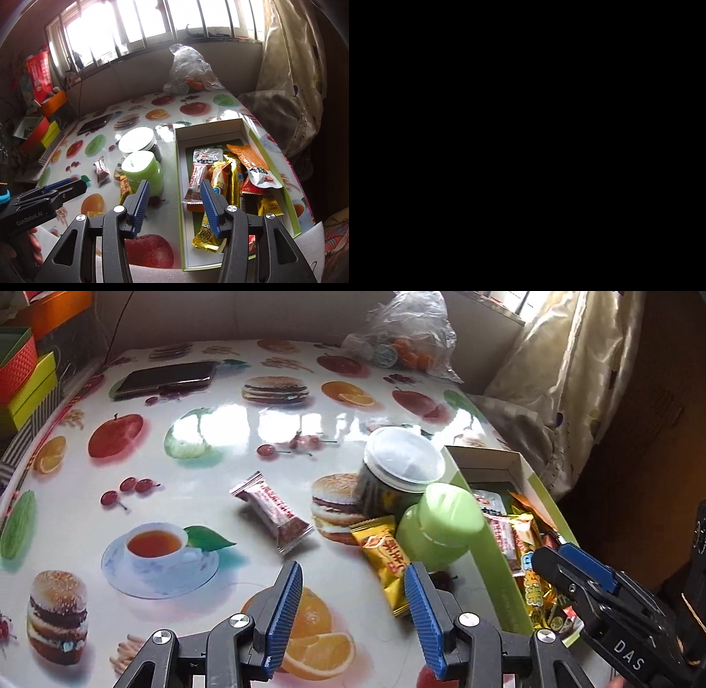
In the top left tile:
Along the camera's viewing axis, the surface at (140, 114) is 17in out.
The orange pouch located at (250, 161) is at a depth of 7in.
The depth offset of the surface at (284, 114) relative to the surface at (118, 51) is -3in.
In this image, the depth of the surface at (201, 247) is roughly 5in.
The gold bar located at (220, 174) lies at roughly 7in from the camera.
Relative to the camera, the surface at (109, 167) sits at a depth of 11in.
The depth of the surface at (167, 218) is 7in.
